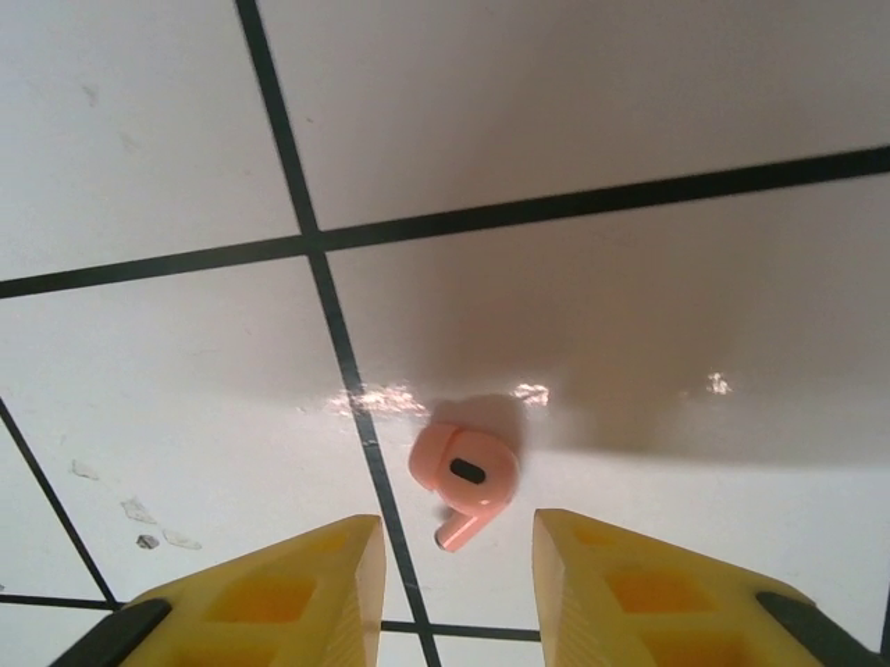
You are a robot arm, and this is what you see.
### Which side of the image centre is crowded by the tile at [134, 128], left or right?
left

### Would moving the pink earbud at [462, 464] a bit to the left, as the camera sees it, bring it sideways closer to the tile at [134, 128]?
yes

